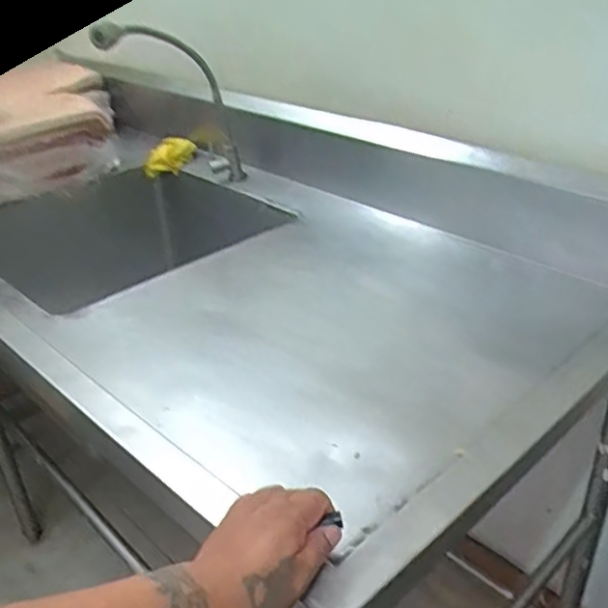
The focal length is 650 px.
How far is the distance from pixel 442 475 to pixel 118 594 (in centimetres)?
30.7

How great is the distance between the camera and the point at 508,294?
3.166 feet

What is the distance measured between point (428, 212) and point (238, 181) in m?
0.479

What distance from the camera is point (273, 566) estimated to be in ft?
1.539

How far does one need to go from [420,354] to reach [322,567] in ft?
1.263

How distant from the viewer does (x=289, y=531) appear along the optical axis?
49.0 cm

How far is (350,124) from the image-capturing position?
4.624ft

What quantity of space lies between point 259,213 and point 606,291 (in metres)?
0.690

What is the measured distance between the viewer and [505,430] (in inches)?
25.09

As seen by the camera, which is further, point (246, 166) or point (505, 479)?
point (246, 166)

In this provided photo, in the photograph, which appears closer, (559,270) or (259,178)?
(559,270)

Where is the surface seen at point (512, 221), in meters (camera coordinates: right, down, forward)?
(0.336, -0.133, 1.041)

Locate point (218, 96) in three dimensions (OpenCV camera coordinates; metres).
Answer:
(-0.188, -0.458, 1.427)

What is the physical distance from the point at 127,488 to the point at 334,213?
0.859m

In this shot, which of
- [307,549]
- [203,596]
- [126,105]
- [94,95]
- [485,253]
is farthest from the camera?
[126,105]

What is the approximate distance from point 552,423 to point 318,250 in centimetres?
53.2

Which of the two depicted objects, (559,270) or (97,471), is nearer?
(559,270)

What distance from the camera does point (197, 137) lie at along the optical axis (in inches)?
60.30

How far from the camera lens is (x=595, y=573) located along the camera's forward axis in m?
1.184

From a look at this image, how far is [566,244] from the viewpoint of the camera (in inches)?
39.10

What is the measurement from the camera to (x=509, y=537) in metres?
1.287

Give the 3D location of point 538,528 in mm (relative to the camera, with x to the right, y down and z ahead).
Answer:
(464, 443, 1280)

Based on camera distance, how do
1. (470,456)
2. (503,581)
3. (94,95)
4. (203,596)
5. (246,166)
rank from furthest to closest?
(94,95) > (246,166) > (503,581) > (470,456) > (203,596)
